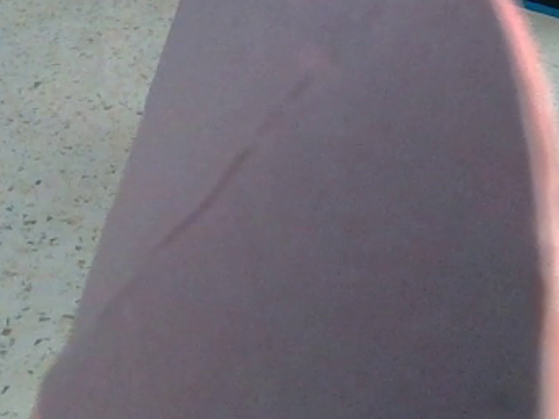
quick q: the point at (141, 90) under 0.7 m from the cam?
yes
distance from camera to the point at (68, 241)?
0.255 m
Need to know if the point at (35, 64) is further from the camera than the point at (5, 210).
yes
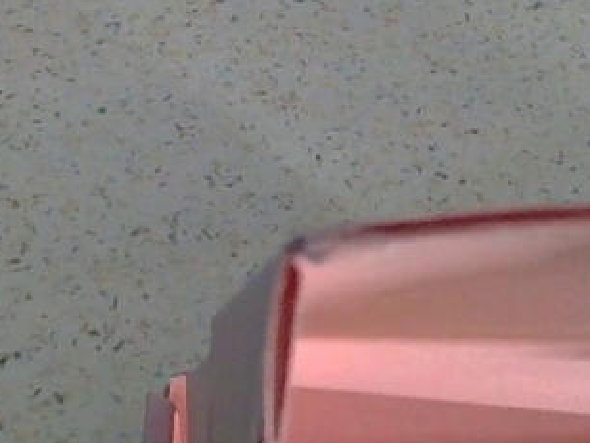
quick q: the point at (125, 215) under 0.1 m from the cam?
no
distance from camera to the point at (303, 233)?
0.245 m
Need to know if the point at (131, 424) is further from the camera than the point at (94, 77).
no
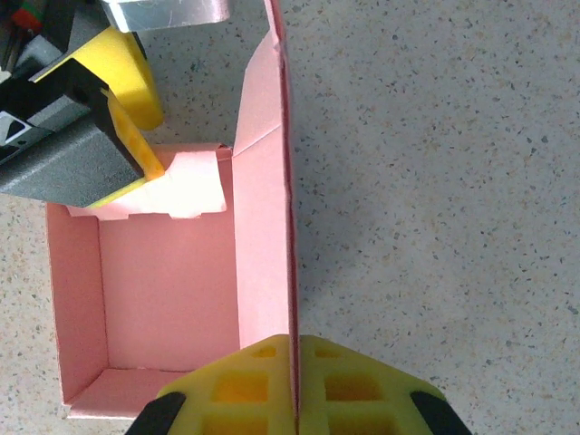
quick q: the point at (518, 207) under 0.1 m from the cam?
no
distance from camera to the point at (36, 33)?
0.114 m
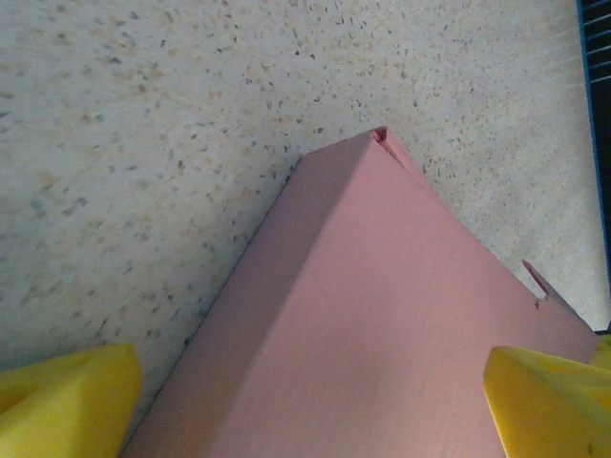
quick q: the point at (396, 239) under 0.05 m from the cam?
no
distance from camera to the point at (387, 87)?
0.191 m
